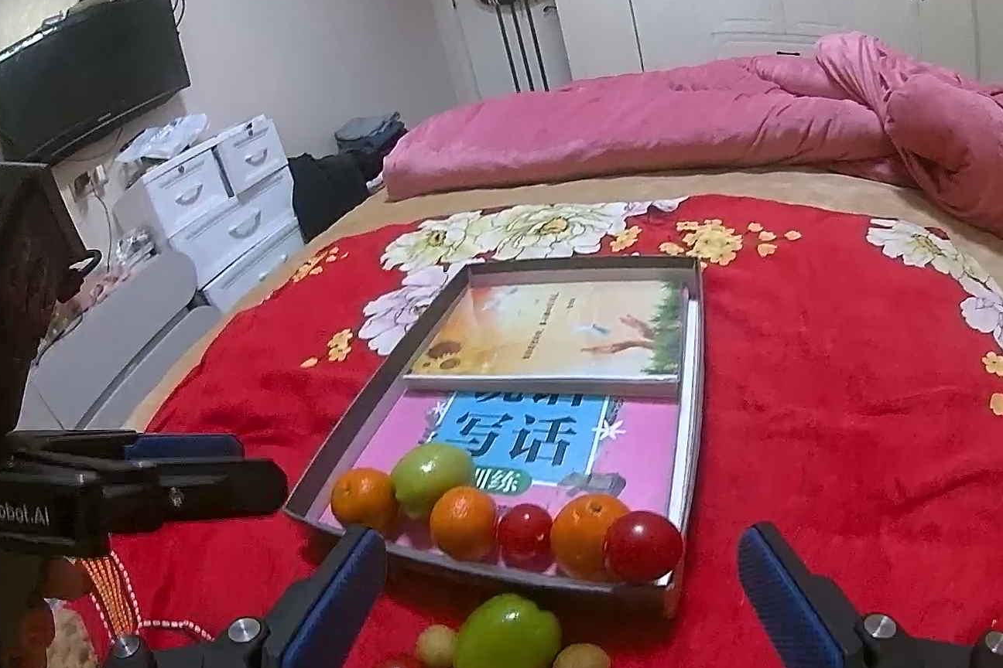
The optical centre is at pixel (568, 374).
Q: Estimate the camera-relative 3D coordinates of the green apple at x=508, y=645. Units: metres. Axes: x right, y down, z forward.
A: [-0.023, 0.103, 0.177]
